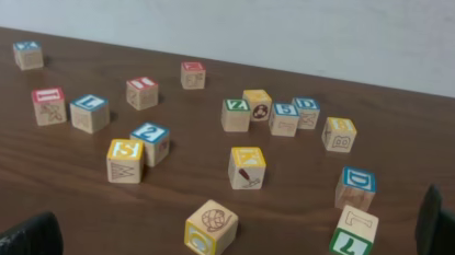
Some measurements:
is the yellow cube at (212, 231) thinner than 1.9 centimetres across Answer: no
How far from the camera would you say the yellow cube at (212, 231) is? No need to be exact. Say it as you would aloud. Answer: twenty-seven centimetres
